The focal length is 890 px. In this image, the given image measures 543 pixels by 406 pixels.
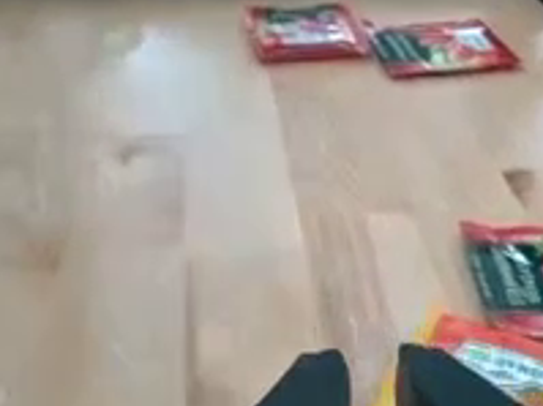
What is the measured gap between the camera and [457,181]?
38.6 centimetres

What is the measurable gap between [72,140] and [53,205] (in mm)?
57

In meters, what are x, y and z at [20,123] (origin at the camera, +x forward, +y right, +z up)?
(0.429, -0.121, 0.038)

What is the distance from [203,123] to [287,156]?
0.171 ft

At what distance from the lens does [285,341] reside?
297 millimetres

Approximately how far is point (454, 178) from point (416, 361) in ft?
0.97

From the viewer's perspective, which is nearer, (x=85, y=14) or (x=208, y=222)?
(x=208, y=222)

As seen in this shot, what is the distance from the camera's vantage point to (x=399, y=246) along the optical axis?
34.4cm

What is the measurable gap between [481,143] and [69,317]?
211mm

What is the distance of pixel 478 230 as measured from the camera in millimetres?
346

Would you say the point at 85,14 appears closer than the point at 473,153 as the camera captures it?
No

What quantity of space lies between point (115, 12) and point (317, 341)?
0.33m

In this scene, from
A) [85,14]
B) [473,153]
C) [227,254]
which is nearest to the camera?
[227,254]

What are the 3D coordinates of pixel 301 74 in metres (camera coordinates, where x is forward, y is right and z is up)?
(0.476, 0.016, 0.069)

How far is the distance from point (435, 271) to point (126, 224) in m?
0.12

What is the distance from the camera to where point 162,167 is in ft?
1.29

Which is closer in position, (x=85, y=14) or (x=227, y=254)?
(x=227, y=254)

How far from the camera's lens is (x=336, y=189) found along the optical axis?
0.38 meters

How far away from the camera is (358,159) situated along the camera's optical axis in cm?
40.2

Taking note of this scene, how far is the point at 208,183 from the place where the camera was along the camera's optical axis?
383 mm

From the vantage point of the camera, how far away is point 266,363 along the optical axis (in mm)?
288

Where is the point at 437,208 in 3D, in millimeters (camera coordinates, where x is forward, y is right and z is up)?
(367, 69, -2)

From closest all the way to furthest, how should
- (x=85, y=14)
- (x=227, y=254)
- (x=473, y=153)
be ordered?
(x=227, y=254) → (x=473, y=153) → (x=85, y=14)
